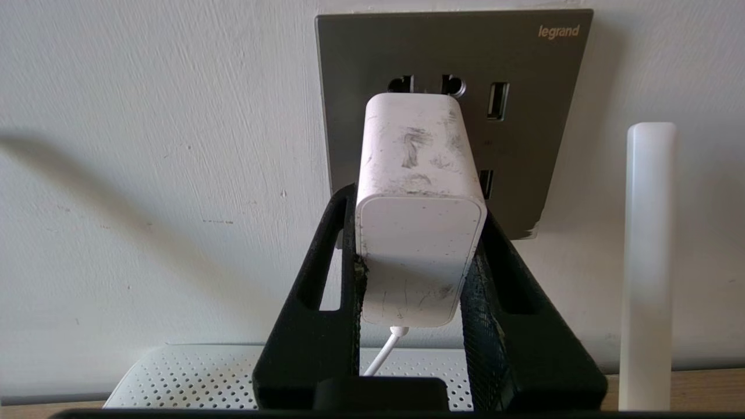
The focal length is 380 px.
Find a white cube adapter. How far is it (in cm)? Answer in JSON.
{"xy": [419, 204], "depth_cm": 8.7}
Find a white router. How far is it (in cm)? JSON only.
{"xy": [192, 372], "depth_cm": 18.8}
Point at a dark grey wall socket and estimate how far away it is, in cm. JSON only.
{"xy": [453, 52], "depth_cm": 12.0}
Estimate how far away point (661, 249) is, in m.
0.109
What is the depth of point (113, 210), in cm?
15.7
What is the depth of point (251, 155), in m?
0.146
